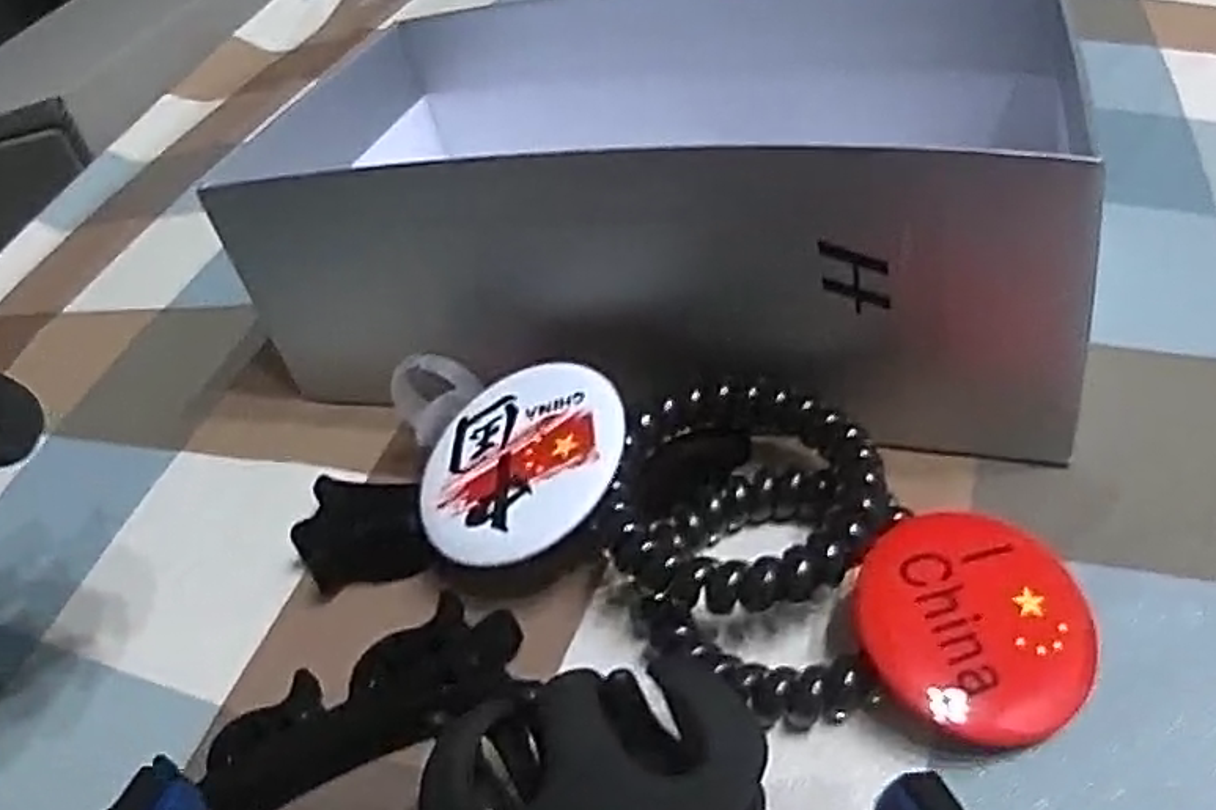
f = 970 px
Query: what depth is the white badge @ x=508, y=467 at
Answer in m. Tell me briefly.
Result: The white badge @ x=508, y=467 appears at a camera distance of 0.171 meters.
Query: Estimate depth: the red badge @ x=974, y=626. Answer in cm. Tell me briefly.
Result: The depth of the red badge @ x=974, y=626 is 13.6 centimeters.
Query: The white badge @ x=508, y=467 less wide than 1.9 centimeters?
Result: no
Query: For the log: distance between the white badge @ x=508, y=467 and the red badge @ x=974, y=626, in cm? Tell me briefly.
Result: Between the white badge @ x=508, y=467 and the red badge @ x=974, y=626, the distance is 8.3 centimeters.
